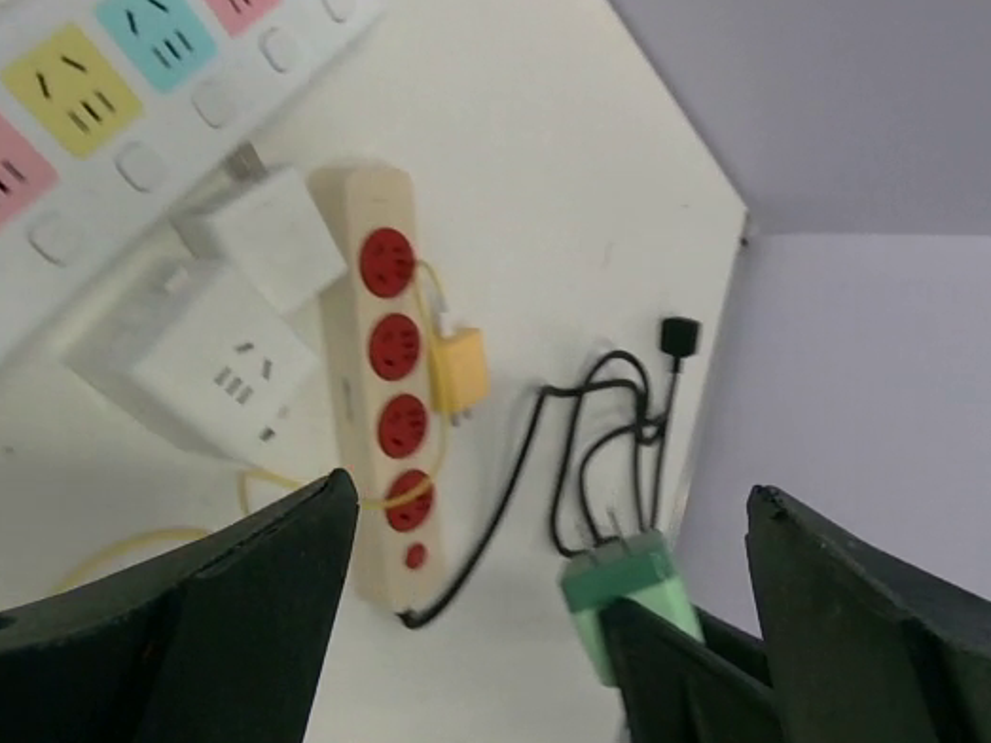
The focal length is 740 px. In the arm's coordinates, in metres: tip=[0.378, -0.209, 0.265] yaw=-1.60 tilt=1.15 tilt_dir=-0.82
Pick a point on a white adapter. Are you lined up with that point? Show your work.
White adapter: pixel (192, 351)
Spot straight below the gripper: (17, 385)
Offset right in the image ≈ 0.038 m
Offset up in the image ≈ 0.014 m
Image right, in the arm's axes = (cos(yaw), sin(yaw)) = (cos(-1.60), sin(-1.60)) = (-0.029, -1.000)
Image up, in the arm's axes = (-sin(yaw), cos(yaw)) = (1.000, -0.029)
Move = offset right · image right + offset up · image up = 0.038 · (-0.029, -1.000) + 0.014 · (1.000, -0.029) = (0.013, -0.038) m
Target = tip + move = (0.378, -0.209) + (0.013, -0.038) = (0.391, -0.247) m
Distance to move = √(0.013² + (-0.038)²) = 0.040 m
Lined up (within 0.02 m)? 0.040 ≥ 0.02, so no
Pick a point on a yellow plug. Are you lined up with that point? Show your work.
Yellow plug: pixel (457, 355)
Spot straight below the gripper: (17, 385)
Offset right in the image ≈ 0.214 m
Offset up in the image ≈ -0.005 m (measured parallel to the ground, though from here the point appears above the landing spot)
Image right, in the arm's axes = (cos(yaw), sin(yaw)) = (cos(-1.60), sin(-1.60)) = (-0.029, -1.000)
Image up, in the arm's axes = (-sin(yaw), cos(yaw)) = (1.000, -0.029)
Move = offset right · image right + offset up · image up = 0.214 · (-0.029, -1.000) + (-0.005) · (1.000, -0.029) = (-0.011, -0.214) m
Target = tip + move = (0.378, -0.209) + (-0.011, -0.214) = (0.367, -0.423) m
Distance to move = √((-0.011)² + (-0.214)²) = 0.214 m
Lined up (within 0.02 m)? 0.214 ≥ 0.02, so no
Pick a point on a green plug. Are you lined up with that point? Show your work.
Green plug: pixel (626, 569)
Spot straight below the gripper: (17, 385)
Offset right in the image ≈ 0.098 m
Offset up in the image ≈ -0.057 m
Image right, in the arm's axes = (cos(yaw), sin(yaw)) = (cos(-1.60), sin(-1.60)) = (-0.029, -1.000)
Image up, in the arm's axes = (-sin(yaw), cos(yaw)) = (1.000, -0.029)
Move = offset right · image right + offset up · image up = 0.098 · (-0.029, -1.000) + (-0.057) · (1.000, -0.029) = (-0.060, -0.096) m
Target = tip + move = (0.378, -0.209) + (-0.060, -0.096) = (0.318, -0.305) m
Distance to move = √((-0.060)² + (-0.096)²) = 0.113 m
Lined up (within 0.02 m)? 0.113 ≥ 0.02, so no
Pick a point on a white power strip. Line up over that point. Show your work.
White power strip: pixel (141, 63)
Spot straight below the gripper: (17, 385)
Offset right in the image ≈ 0.040 m
Offset up in the image ≈ 0.121 m
Image right, in the arm's axes = (cos(yaw), sin(yaw)) = (cos(-1.60), sin(-1.60)) = (-0.029, -1.000)
Image up, in the arm's axes = (-sin(yaw), cos(yaw)) = (1.000, -0.029)
Move = offset right · image right + offset up · image up = 0.040 · (-0.029, -1.000) + 0.121 · (1.000, -0.029) = (0.120, -0.044) m
Target = tip + move = (0.378, -0.209) + (0.120, -0.044) = (0.498, -0.253) m
Distance to move = √(0.120² + (-0.044)²) = 0.128 m
Lined up before the move (within 0.02 m)? 0.128 ≥ 0.02, so no
